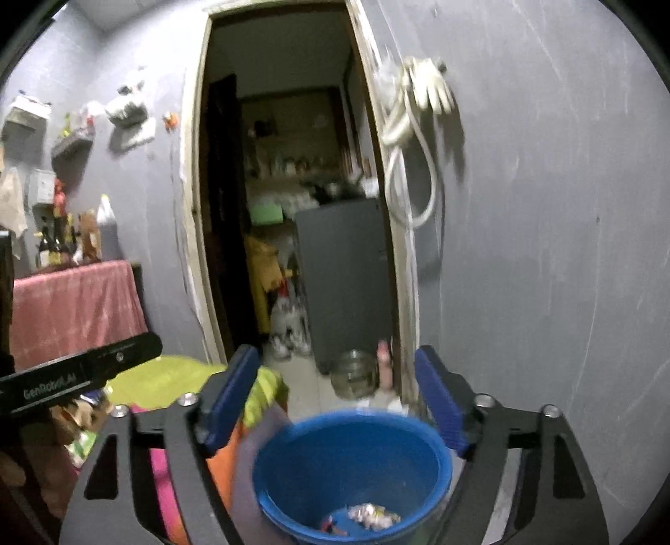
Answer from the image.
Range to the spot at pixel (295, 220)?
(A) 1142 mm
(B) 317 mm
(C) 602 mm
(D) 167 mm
(A)
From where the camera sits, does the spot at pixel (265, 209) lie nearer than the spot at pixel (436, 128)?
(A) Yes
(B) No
(B)
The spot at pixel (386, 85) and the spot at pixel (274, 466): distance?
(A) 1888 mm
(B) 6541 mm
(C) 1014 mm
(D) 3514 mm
(C)
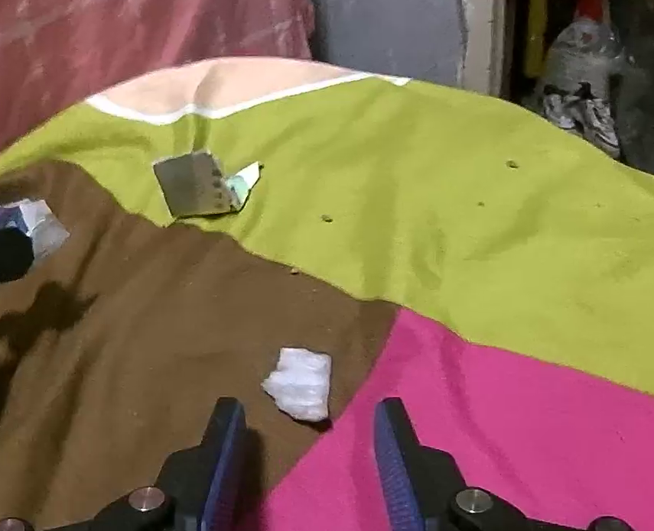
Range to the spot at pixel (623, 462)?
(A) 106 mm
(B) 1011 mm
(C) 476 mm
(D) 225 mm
(A)
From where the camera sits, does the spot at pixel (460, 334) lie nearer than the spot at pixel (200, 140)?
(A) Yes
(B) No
(A)
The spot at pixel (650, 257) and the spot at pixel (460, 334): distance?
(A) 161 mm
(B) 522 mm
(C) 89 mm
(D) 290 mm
(C)
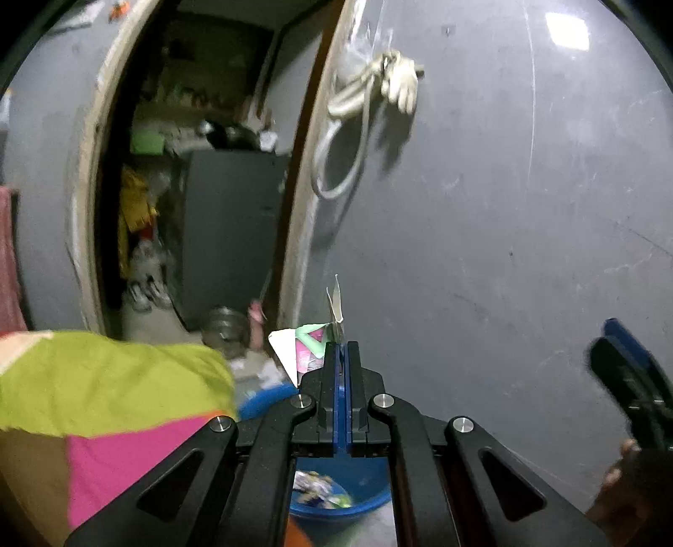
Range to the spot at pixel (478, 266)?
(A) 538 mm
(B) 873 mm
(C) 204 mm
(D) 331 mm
(A)
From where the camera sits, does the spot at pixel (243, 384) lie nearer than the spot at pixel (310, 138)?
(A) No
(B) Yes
(A)
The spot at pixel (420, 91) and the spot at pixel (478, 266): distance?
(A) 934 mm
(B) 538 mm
(B)
